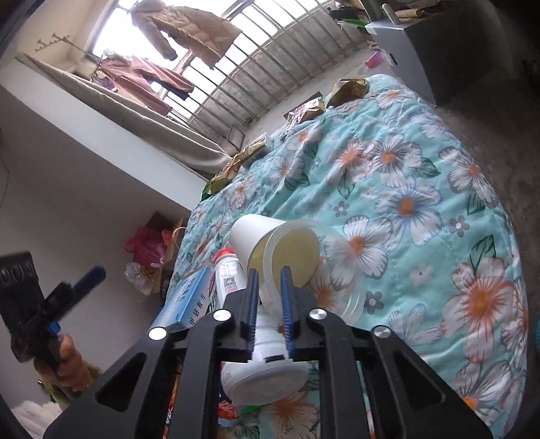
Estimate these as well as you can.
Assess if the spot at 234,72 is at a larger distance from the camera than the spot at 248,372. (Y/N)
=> Y
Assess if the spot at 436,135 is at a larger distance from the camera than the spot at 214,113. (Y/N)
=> N
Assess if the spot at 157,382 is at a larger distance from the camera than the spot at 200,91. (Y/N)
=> N
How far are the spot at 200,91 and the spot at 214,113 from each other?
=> approximately 313 mm
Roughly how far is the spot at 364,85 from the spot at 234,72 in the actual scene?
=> approximately 1996 mm
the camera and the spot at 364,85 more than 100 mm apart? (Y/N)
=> Y
